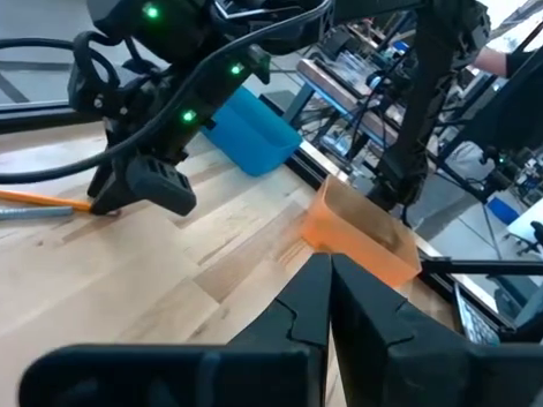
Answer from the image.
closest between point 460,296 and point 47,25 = Point 460,296
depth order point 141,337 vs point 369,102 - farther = Point 369,102
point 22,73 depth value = 195 cm
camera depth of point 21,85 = 188 cm
